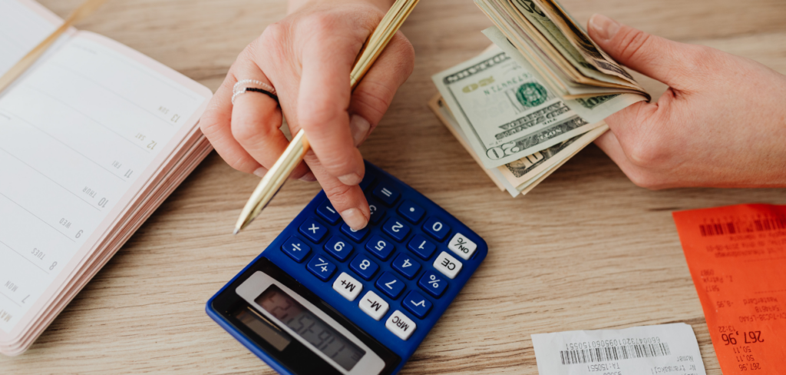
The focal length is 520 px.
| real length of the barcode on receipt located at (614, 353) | 5.5 centimeters |
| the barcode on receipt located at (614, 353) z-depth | 26.5 centimeters |
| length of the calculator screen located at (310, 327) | 5.8 centimeters |
